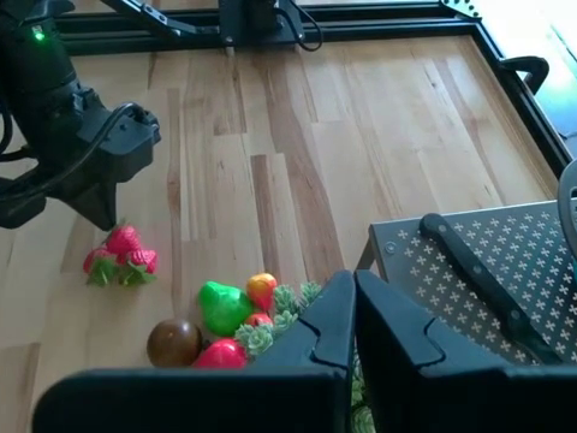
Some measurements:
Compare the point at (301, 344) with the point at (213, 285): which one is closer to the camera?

The point at (301, 344), by the look of it.

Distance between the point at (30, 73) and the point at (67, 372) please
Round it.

~26 centimeters

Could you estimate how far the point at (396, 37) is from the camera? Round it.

Roughly 64 centimeters from the viewpoint.

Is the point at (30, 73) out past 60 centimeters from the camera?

no

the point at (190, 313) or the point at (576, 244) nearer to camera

The point at (576, 244) is closer.

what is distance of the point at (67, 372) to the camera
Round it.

About 37 centimeters from the camera.

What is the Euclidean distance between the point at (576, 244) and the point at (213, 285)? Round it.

Somewhere around 32 centimeters.

